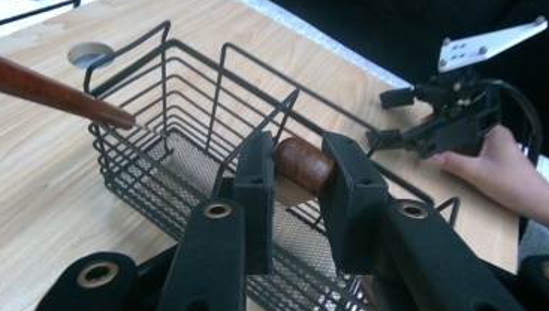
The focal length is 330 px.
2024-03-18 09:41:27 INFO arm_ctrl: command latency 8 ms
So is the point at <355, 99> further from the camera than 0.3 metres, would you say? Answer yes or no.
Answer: Yes.
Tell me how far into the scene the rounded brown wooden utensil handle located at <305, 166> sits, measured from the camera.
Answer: 0.093 metres.
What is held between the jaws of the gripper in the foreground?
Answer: A rounded brown wooden handle
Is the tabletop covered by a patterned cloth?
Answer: No, the tabletop is bare with a light wood-grain look.
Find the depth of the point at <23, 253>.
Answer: 0.237 metres.
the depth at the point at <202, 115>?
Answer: 0.354 metres.
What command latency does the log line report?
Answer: The log line reports a command latency of 8 ms.
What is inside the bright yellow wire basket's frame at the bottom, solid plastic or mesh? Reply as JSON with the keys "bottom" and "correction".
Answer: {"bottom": "mesh", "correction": "The wire basket is black or dark, not bright yellow."}
